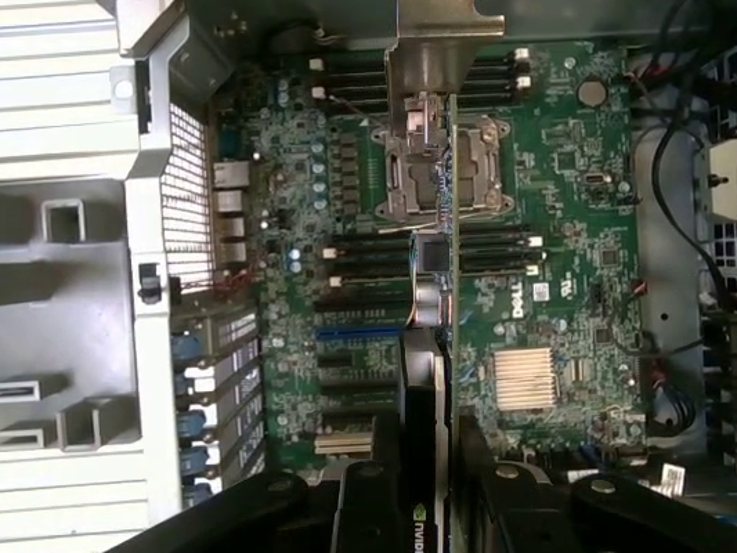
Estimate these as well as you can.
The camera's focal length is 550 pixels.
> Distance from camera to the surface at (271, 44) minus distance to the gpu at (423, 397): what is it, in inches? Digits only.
9.2
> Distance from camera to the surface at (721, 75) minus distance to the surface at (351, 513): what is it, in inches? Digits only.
11.2
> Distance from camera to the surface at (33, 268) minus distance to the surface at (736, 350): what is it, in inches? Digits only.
3.5
